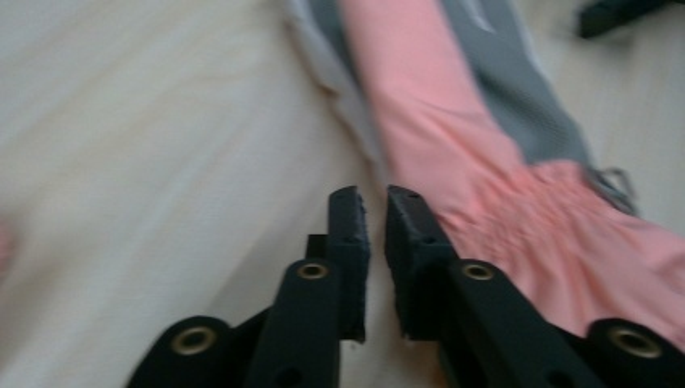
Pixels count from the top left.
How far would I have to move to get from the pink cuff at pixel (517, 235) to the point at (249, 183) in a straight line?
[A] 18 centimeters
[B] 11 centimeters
B
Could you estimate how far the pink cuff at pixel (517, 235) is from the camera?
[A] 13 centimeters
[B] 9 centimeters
A
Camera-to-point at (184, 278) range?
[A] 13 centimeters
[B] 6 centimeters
A
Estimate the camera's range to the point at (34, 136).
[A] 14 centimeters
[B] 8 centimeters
A
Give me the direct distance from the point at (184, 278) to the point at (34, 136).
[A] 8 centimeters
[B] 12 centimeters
A
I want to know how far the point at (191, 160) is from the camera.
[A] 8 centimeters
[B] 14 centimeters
B
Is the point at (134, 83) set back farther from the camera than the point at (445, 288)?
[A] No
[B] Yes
B
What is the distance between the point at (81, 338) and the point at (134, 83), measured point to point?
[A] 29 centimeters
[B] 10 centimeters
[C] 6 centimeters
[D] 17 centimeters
B
